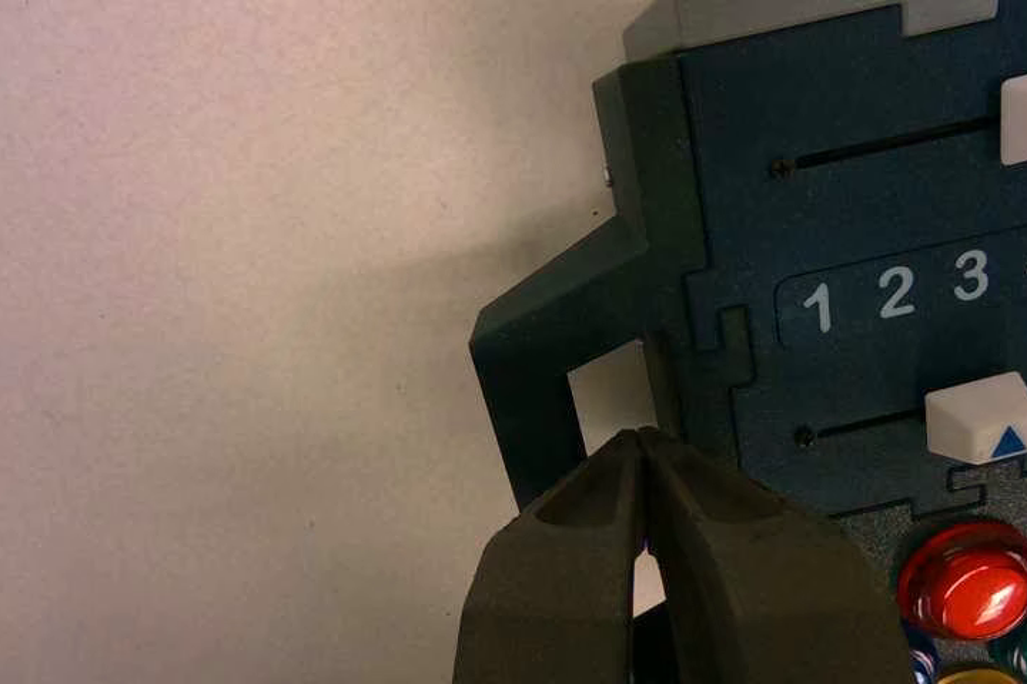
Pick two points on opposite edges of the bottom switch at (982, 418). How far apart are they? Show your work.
Actual span: about 1.5 cm
Opposite edges: (974, 382), (992, 461)
Apparent span = sqrt((992 - 974)^2 + (461 - 382)^2) = 81 px
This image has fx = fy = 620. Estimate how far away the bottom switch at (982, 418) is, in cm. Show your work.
Depth = focal length * actual span / apparent span = 620 * 1.5 / 81 = 11.5 cm
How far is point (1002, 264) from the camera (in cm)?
11.2
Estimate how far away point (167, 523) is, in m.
0.22
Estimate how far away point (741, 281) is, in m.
0.11
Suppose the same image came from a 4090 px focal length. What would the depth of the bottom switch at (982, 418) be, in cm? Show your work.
Depth = focal length * actual span / apparent span = 4090 * 1.5 / 81 = 75.7 cm
